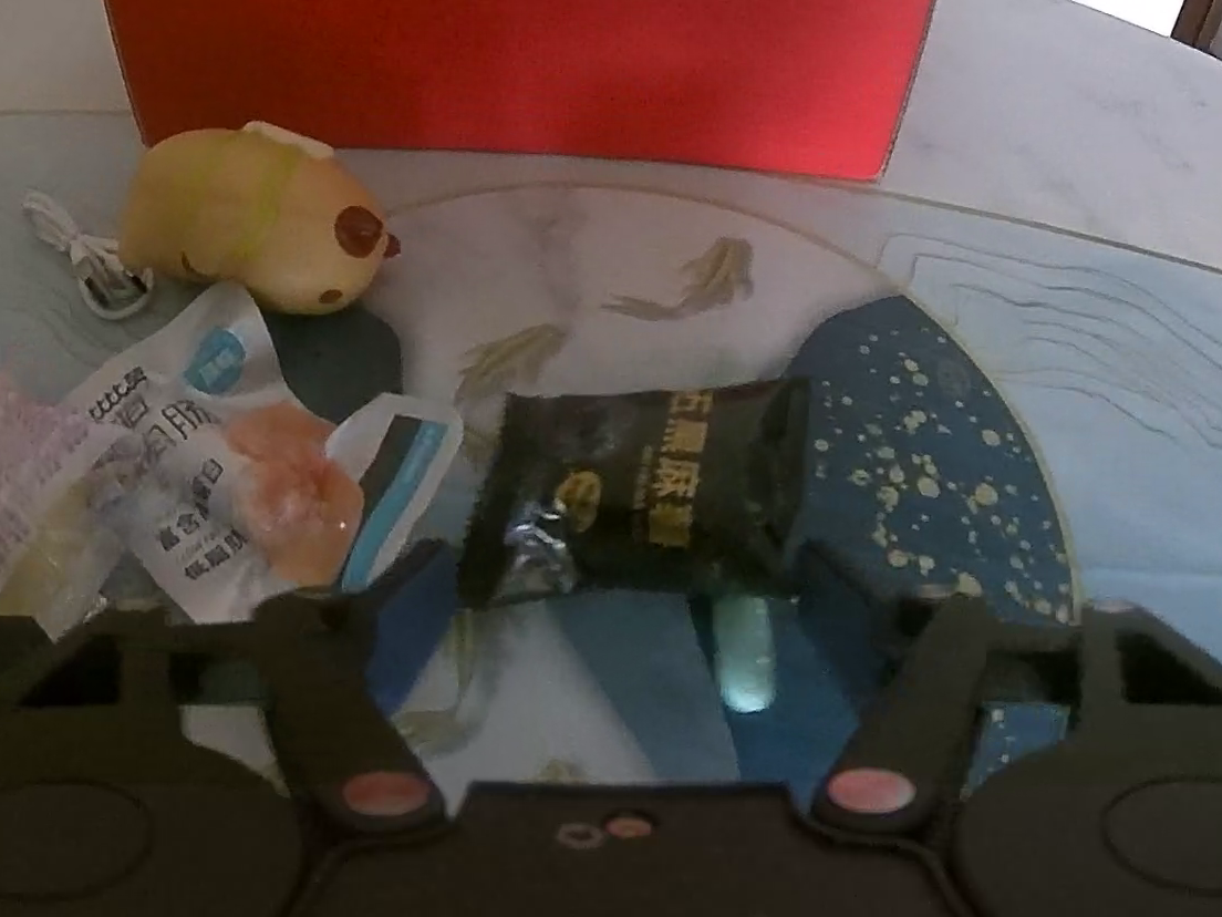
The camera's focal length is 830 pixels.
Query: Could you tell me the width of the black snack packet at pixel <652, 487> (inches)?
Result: about 1.4 inches
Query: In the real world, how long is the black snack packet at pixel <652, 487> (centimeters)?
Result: about 5.8 centimeters
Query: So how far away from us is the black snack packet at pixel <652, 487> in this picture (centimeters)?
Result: about 14.1 centimeters
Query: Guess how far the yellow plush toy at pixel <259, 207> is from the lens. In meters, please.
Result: about 0.191 meters
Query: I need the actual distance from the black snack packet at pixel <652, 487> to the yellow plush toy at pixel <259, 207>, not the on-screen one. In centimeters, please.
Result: about 12.5 centimeters
